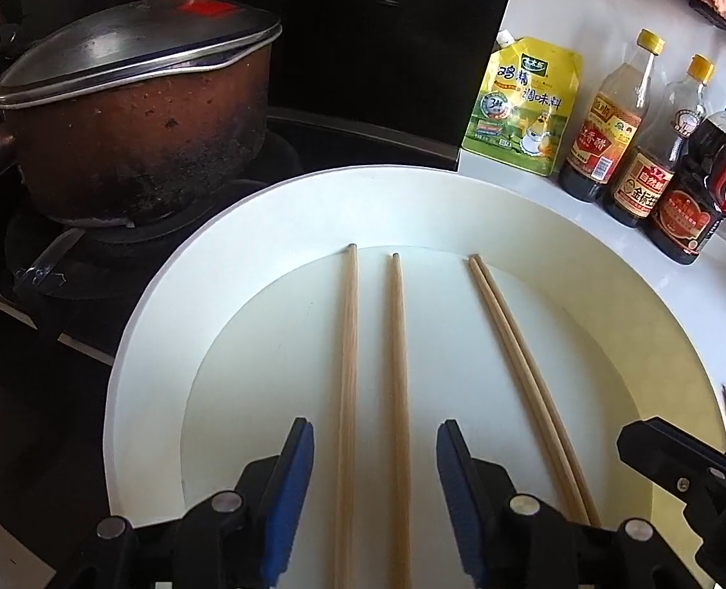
front-most of the spot at pixel (426, 265), the white tray at (145, 350): The white tray at (145, 350).
the spot at pixel (417, 124) z-depth: 17.1 in.
the spot at pixel (170, 302) z distance from camera: 5.9 in.
